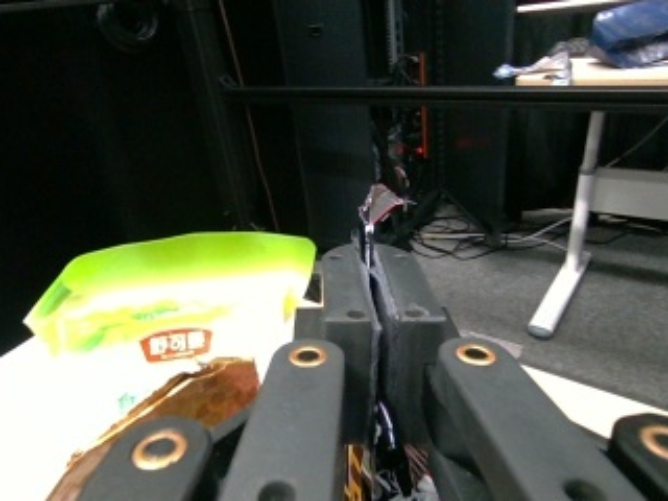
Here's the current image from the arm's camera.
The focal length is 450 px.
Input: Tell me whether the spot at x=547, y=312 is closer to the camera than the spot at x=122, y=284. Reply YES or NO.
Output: NO
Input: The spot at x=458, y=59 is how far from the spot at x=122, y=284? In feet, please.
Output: 5.3 feet
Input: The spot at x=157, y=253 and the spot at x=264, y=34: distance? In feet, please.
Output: 4.3 feet
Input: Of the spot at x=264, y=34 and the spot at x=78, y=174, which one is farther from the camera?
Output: the spot at x=264, y=34
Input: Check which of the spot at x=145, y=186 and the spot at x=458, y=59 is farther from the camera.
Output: the spot at x=458, y=59
